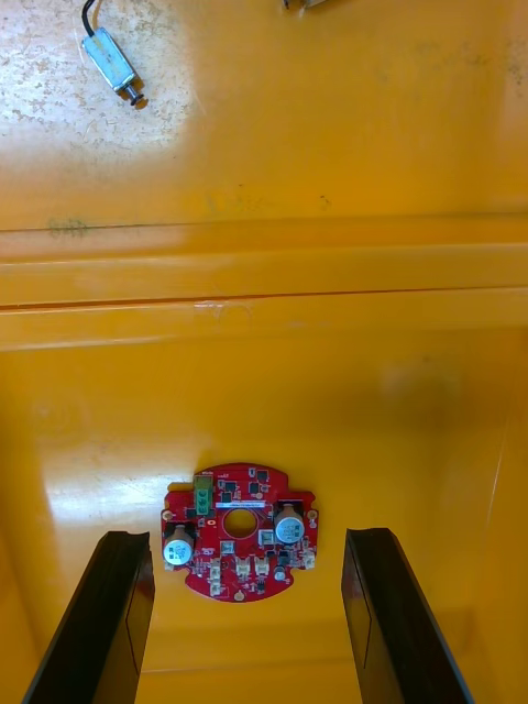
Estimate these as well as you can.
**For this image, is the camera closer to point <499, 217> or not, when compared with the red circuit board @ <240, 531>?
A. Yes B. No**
A

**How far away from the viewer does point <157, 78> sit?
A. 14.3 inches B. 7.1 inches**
B

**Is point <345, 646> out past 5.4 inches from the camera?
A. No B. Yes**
B

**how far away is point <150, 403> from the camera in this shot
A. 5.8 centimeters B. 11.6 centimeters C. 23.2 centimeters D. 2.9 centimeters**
C

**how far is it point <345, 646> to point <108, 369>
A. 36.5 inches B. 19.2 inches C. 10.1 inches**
C

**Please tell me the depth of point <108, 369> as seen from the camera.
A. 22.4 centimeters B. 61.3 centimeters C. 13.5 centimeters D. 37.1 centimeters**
A

